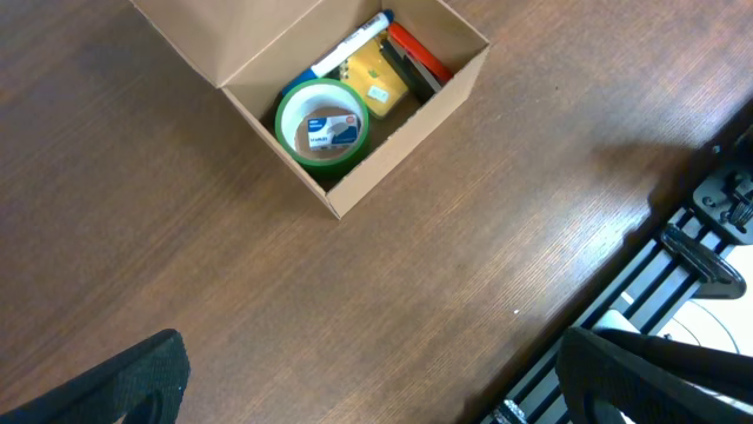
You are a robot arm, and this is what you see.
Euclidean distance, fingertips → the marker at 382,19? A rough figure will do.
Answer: 37 cm
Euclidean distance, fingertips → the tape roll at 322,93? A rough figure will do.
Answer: 33 cm
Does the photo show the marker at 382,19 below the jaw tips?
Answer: no
